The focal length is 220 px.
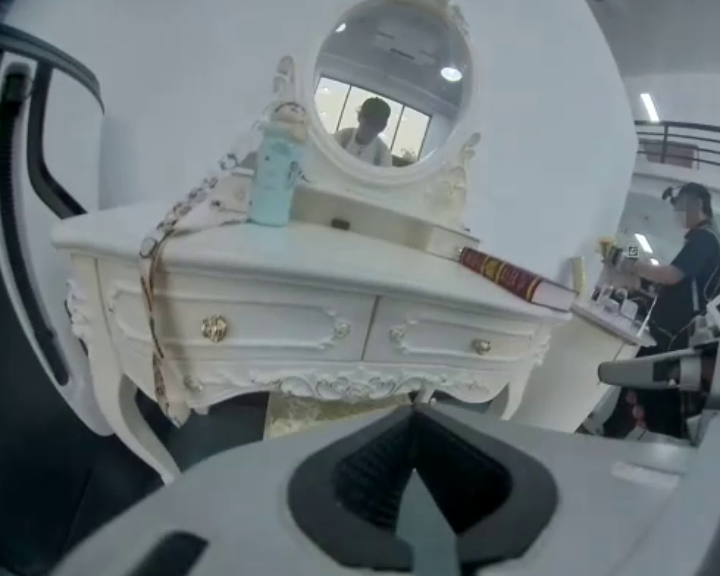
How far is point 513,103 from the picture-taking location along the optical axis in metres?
0.54

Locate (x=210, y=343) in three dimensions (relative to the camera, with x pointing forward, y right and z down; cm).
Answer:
(26.0, -19.0, 6.6)

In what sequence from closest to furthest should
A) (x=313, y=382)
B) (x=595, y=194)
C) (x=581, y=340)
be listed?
(x=313, y=382) → (x=581, y=340) → (x=595, y=194)

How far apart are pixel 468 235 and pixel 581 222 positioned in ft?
2.87

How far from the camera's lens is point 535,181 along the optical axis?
0.66 m

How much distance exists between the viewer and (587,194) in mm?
724

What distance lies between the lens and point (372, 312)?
0.30m

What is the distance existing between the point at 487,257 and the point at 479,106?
0.52m

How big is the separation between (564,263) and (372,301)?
118.9 cm

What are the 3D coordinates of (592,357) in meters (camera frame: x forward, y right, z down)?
(0.570, 0.931, 0.283)

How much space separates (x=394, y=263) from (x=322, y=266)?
5.80 inches

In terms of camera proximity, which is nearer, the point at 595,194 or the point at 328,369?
the point at 328,369

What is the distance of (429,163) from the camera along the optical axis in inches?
23.35

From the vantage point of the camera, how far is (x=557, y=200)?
70.8 cm

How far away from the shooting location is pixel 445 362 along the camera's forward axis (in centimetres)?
35.8

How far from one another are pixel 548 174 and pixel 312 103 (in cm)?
90.5

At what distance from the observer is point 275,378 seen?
1.008 feet

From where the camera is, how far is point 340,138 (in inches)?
21.96

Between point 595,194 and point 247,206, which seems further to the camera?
point 595,194

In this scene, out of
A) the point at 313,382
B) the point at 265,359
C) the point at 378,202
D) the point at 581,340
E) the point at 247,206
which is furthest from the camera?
the point at 581,340

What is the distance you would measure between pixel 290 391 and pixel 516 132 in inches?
39.37

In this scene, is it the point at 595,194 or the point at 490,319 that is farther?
the point at 595,194

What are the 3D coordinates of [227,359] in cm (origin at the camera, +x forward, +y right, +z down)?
(27.6, -17.9, 9.1)
